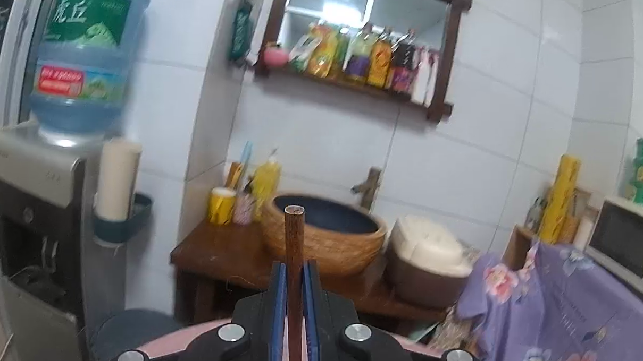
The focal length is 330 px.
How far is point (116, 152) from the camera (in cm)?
60.4
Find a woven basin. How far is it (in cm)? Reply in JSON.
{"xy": [342, 237], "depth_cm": 82.4}
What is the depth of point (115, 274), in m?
0.84
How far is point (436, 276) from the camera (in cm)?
75.9
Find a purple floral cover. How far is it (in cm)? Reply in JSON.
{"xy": [534, 340], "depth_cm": 81.7}
